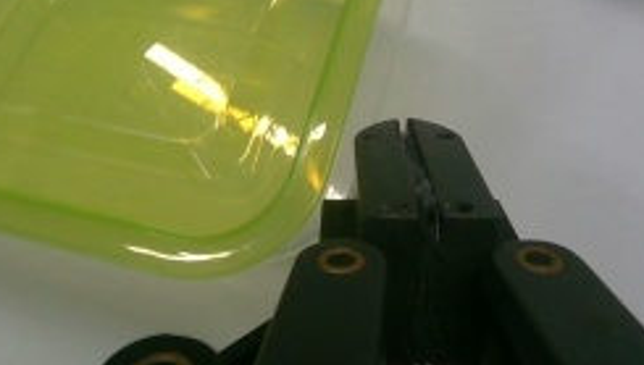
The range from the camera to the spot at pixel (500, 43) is 16.3 centimetres.
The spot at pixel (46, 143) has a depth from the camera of 17.4 centimetres.
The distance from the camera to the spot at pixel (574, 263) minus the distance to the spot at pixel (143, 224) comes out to -8.6 centimetres.
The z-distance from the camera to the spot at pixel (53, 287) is 15.9 centimetres.
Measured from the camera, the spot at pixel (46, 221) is 16.4 centimetres away.
